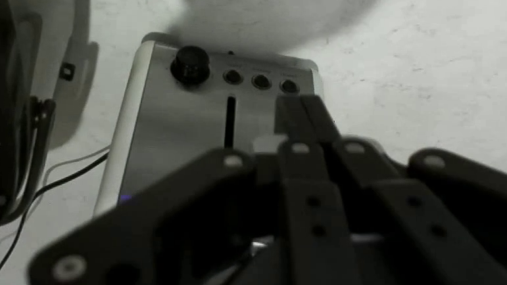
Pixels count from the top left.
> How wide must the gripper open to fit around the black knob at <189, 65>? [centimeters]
2.9 cm
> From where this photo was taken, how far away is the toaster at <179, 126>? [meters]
0.329 m
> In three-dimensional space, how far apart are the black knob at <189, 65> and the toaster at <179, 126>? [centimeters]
4.6 cm
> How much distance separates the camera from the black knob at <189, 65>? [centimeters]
34.7 cm
